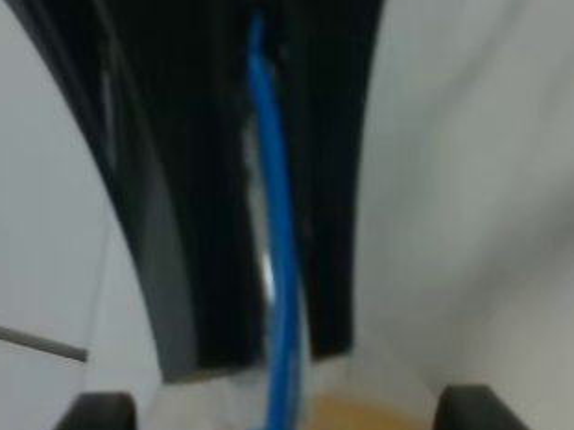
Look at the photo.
Q1. Range to the point at column 543, row 2, in cm?
A1. 30

Q2. Quick one: depth of the point at column 338, row 344, in cm?
A2. 12

Q3. Farther one, the point at column 287, row 124 or the point at column 390, row 54?
A3. point at column 390, row 54

Q4. From where this photo was taken, how far away is the point at column 165, row 74, in cm?
A4. 12

Q5. Does the camera see the point at column 233, row 296 from a shorter distance than the point at column 484, row 316? (Y/N)
A5. Y

Q6. What's the distance between the point at column 233, row 296 and the point at column 390, row 54, in cm?
A6. 24

